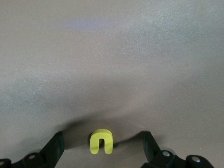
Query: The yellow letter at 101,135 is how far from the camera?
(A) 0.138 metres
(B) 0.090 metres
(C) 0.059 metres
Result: (A) 0.138 metres
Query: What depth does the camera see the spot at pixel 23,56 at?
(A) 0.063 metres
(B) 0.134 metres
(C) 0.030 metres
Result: (B) 0.134 metres
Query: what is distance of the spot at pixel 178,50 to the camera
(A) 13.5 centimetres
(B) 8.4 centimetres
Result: (A) 13.5 centimetres
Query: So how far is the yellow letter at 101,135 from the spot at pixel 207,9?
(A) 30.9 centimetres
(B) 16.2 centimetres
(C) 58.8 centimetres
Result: (B) 16.2 centimetres
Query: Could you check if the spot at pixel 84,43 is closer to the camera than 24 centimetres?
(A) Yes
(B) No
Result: (A) Yes
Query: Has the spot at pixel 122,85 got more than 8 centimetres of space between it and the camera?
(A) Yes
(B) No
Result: (A) Yes
